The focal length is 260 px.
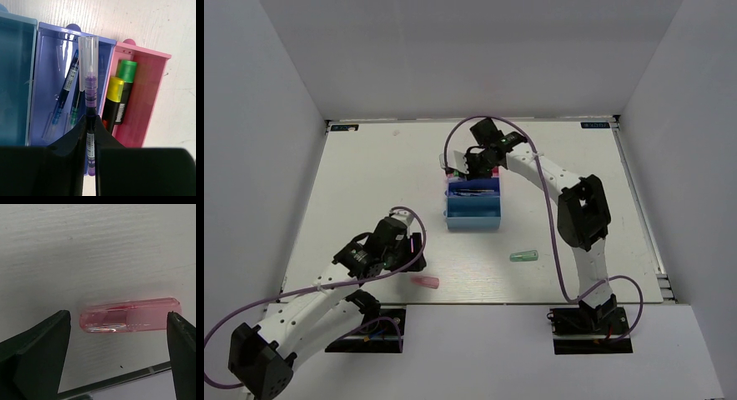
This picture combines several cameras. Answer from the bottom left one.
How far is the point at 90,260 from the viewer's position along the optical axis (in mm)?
193

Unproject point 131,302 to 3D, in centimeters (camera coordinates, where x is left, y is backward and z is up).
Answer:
(-2.8, -21.1, 0.0)

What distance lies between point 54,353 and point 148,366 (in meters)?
0.143

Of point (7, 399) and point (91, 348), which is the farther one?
point (91, 348)

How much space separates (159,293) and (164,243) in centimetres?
4.3

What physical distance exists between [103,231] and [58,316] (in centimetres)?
8.1

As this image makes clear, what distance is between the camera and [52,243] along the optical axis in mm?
184

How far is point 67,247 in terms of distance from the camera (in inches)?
7.36

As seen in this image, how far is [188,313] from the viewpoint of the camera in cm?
22.7

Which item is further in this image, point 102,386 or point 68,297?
point 102,386

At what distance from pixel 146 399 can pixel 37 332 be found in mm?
181

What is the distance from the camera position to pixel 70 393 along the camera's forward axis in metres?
0.240

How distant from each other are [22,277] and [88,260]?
0.048 metres

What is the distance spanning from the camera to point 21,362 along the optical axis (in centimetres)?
8.7

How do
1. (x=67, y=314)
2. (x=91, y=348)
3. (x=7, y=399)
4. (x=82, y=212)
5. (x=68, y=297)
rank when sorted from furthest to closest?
(x=91, y=348) > (x=68, y=297) > (x=82, y=212) > (x=67, y=314) > (x=7, y=399)

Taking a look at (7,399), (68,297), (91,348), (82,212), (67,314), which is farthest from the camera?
(91,348)

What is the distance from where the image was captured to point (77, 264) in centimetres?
19.3

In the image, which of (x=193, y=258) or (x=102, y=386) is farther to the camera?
(x=102, y=386)

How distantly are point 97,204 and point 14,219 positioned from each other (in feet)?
0.187

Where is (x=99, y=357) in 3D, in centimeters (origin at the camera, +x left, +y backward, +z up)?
(-0.2, -22.9, -4.8)

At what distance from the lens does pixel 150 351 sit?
0.236 meters

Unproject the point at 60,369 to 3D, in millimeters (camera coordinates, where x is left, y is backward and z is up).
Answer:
(19, -137, -34)

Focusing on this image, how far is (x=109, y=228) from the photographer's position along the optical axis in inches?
7.34
